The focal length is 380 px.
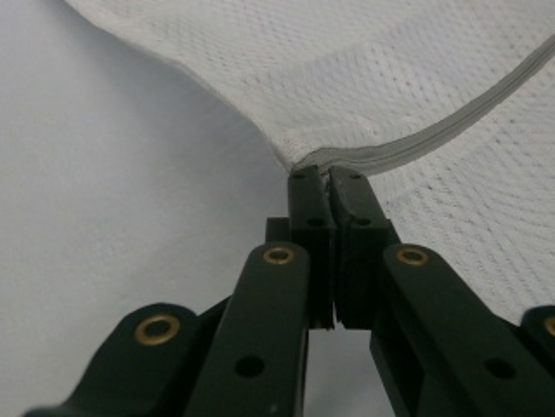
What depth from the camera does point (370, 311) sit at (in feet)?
0.283

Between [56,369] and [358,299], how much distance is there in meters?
0.110

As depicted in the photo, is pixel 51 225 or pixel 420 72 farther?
pixel 420 72

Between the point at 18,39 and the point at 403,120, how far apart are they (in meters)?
0.210

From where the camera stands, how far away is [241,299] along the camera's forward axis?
0.217 feet

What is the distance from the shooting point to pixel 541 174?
164 mm

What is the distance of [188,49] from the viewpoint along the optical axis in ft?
0.641

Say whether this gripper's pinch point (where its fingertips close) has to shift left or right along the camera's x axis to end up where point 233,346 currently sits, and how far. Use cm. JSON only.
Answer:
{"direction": "left", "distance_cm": 2.3}

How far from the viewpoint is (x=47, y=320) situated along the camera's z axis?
0.460 feet

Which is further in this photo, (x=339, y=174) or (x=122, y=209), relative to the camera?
(x=122, y=209)

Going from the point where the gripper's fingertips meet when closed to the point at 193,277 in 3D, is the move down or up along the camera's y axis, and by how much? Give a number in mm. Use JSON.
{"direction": "down", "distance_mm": 24}

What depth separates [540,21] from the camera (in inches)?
8.18

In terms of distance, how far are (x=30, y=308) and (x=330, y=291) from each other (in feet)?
0.385

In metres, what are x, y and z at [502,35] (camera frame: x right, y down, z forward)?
(0.126, -0.097, 0.203)

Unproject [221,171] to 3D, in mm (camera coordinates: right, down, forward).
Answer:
(-25, -17, 170)

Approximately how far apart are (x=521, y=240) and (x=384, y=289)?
105 millimetres

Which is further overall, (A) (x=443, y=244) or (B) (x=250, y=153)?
(B) (x=250, y=153)

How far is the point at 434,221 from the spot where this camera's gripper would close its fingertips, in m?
0.061

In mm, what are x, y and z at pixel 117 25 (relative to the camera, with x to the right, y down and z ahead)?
(-85, -97, 204)

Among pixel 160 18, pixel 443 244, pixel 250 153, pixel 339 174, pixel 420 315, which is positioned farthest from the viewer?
pixel 160 18

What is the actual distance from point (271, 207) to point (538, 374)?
0.397ft

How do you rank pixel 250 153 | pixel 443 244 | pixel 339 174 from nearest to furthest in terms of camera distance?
pixel 339 174, pixel 443 244, pixel 250 153

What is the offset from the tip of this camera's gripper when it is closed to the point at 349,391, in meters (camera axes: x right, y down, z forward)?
(0.009, 0.061, 0.017)

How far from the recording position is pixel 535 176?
0.163 meters

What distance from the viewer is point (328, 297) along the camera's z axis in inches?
3.45

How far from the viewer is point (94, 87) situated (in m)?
0.195
